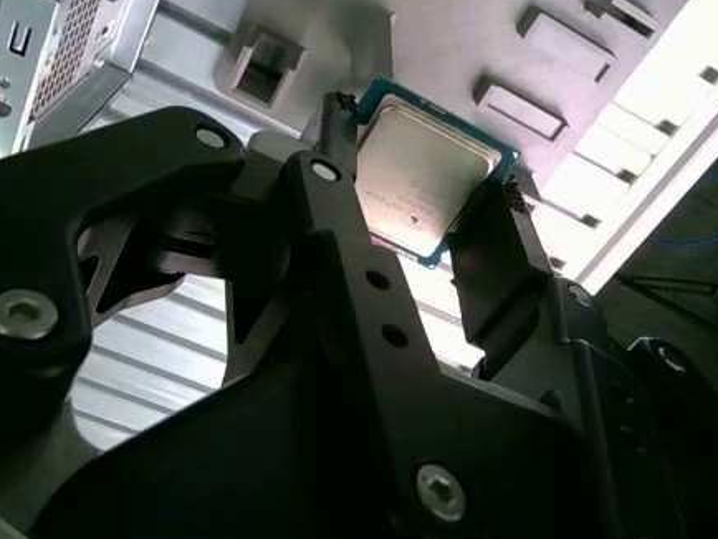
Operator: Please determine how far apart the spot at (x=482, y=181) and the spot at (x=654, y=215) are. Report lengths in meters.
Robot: 0.348 meters
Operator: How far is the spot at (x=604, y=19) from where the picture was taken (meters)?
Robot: 0.339 meters
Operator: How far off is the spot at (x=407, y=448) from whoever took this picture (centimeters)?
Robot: 6.8 centimeters
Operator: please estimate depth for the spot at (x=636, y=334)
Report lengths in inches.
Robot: 62.3 inches
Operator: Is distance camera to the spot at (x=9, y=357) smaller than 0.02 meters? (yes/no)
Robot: No
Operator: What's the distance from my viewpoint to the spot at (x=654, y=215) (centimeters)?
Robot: 44.6 centimeters
